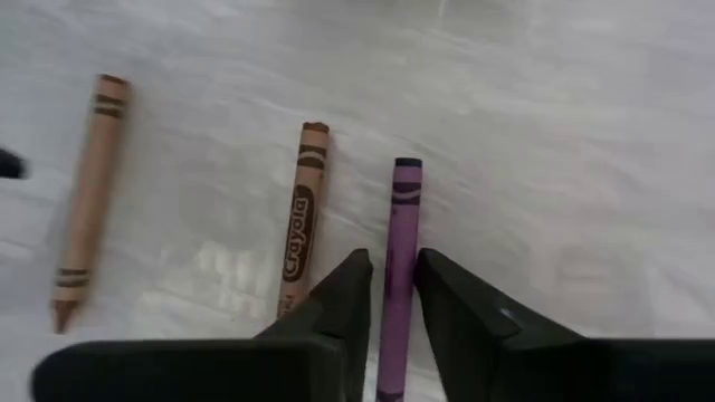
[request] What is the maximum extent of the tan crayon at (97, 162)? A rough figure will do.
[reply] Roughly 9 centimeters
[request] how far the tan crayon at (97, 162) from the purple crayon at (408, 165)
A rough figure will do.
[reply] Roughly 10 centimeters
